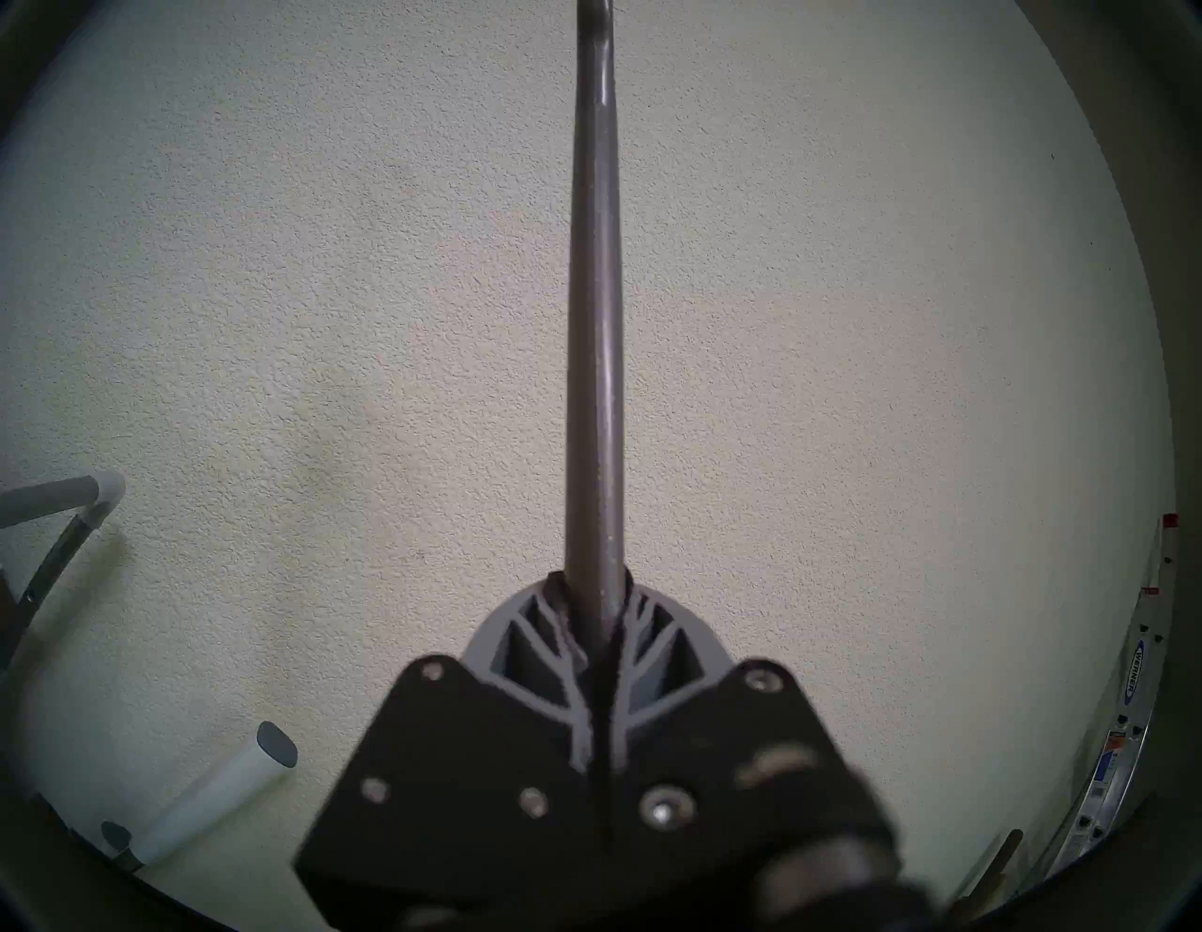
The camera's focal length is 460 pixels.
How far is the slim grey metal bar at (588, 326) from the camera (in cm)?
11.7
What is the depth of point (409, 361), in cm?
27.5
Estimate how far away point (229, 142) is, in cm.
23.0
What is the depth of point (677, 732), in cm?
6.4
